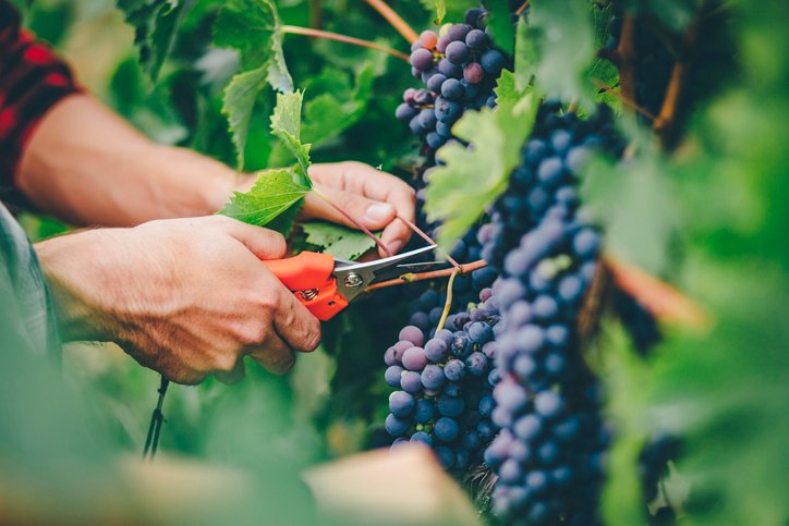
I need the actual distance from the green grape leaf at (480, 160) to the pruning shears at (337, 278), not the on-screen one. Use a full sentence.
The Euclidean distance from the green grape leaf at (480, 160) to the pruning shears at (337, 278) measures 0.201 meters.
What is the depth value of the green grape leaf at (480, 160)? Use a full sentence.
The camera is separated from the green grape leaf at (480, 160) by 0.504 meters.
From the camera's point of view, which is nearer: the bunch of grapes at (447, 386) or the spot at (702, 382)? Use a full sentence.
Between the bunch of grapes at (447, 386) and the spot at (702, 382), the one more in the foreground is the spot at (702, 382).
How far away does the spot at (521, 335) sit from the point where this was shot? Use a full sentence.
The camera sees the spot at (521, 335) at a depth of 0.494 meters.
